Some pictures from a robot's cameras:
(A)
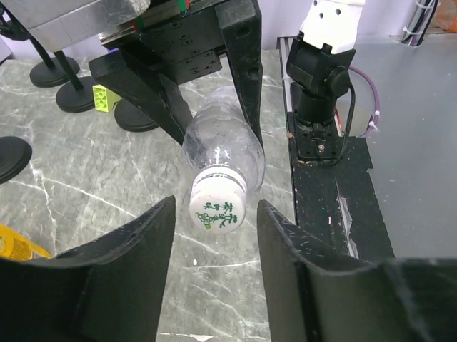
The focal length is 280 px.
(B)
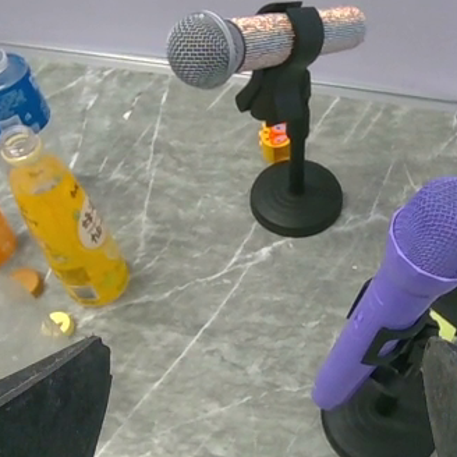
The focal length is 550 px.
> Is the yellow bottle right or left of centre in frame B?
Left
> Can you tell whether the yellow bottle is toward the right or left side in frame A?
Left
